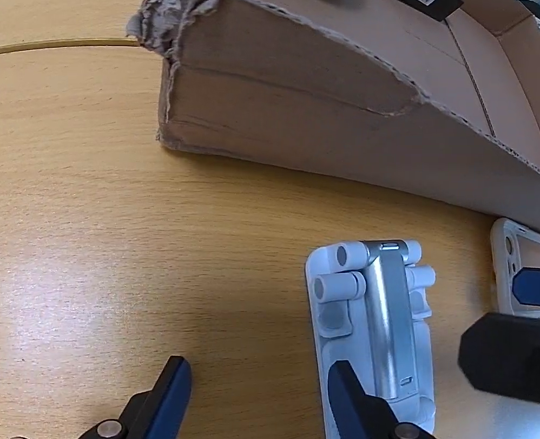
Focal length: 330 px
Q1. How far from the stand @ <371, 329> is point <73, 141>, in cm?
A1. 16 centimeters.

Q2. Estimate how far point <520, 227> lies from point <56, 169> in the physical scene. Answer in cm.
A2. 31 centimeters.

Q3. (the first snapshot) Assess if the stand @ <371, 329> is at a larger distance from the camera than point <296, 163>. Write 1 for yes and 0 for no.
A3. 0

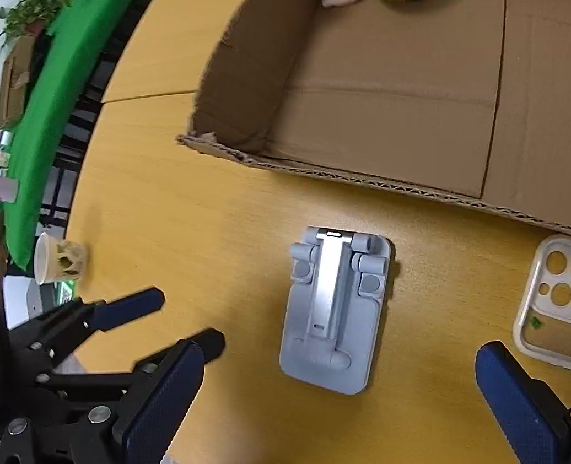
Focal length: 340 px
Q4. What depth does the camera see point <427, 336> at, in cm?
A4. 20 centimeters.

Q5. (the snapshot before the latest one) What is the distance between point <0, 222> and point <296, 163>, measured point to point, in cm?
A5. 14 centimeters.

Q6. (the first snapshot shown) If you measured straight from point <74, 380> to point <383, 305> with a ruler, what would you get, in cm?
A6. 13 centimeters.

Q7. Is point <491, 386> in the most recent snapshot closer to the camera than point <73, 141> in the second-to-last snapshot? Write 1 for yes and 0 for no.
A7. 1

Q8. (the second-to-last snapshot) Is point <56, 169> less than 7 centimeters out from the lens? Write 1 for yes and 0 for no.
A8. 0

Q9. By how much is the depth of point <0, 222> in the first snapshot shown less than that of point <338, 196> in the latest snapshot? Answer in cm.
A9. 14 centimeters.

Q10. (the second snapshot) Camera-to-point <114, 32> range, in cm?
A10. 88 centimeters.

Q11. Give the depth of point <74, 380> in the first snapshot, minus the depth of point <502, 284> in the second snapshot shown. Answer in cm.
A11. -7 centimeters.

